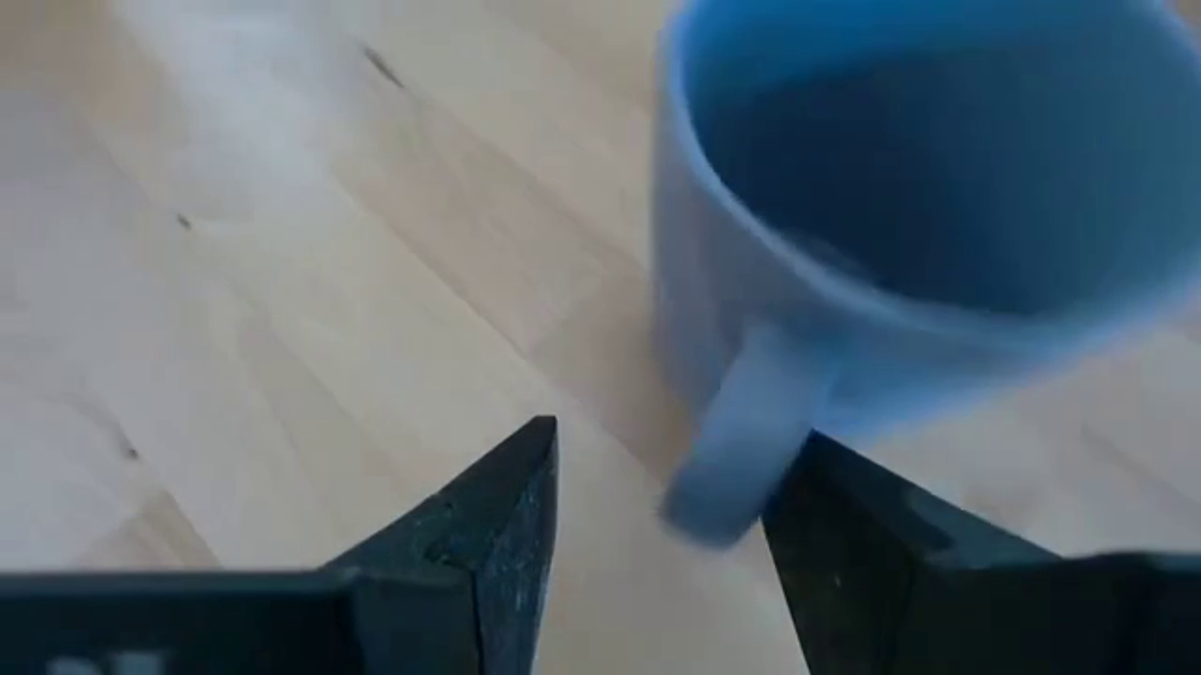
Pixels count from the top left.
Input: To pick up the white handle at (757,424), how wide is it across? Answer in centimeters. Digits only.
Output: 1.4
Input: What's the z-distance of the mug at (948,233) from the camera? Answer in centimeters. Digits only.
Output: 14.1
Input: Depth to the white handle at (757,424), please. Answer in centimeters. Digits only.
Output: 8.5
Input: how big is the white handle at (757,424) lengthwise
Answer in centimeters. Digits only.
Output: 3.4
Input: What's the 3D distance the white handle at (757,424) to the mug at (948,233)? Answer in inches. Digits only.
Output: 3.5
